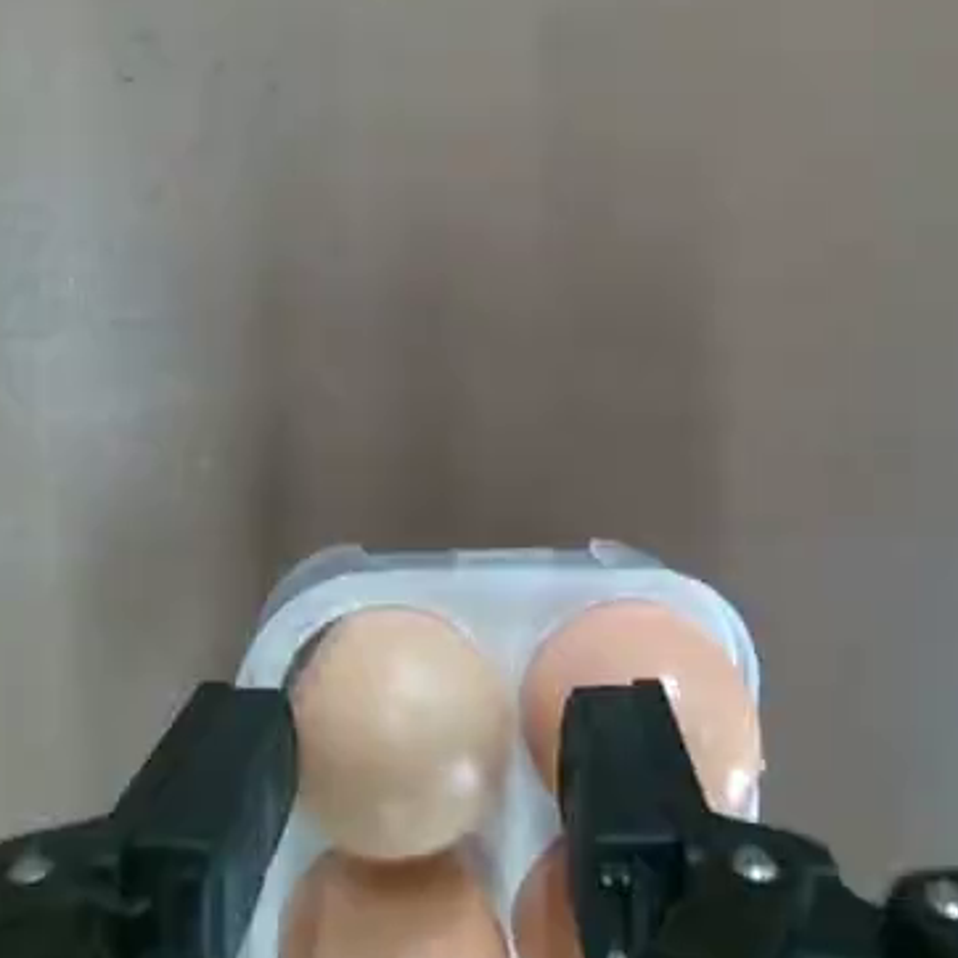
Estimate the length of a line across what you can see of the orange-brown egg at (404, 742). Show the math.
Real size ≈ 4.1 cm
Edges: (394, 610), (413, 856)
Size in the image = √((413 - 394)² + (856 - 610)²) = 247 px
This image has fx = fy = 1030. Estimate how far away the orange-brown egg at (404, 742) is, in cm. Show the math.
Depth = focal length × real size / size in the image = 1030 × 4.1 / 247 = 17.1 cm
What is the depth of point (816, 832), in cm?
24.5
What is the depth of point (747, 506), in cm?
23.5
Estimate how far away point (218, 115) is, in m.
0.206
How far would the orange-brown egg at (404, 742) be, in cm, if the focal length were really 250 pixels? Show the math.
Depth = focal length × real size / size in the image = 250 × 4.1 / 247 = 4.1 cm
